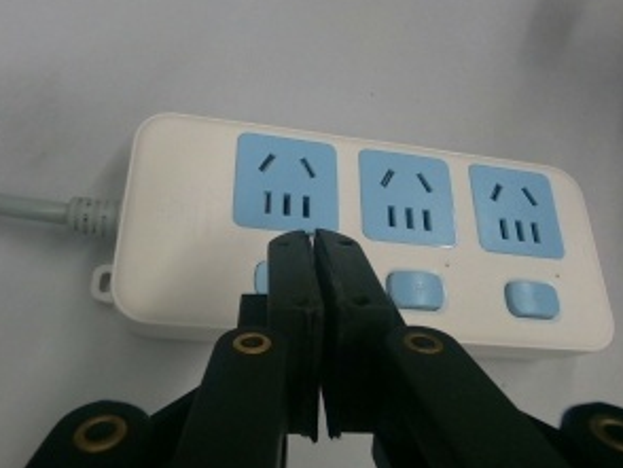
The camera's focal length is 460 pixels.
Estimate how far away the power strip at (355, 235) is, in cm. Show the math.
Physical span ~ 16.3 cm
Endpoints: (121, 223), (593, 249)
Span in pixels = sqrt((593 - 121)**2 + (249 - 223)**2) = 473 px
Depth = focal length * physical span / span in pixels = 460 * 16.3 / 473 = 15.9 cm
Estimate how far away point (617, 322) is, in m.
0.191
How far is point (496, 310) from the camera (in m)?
0.149
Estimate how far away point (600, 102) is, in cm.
23.4
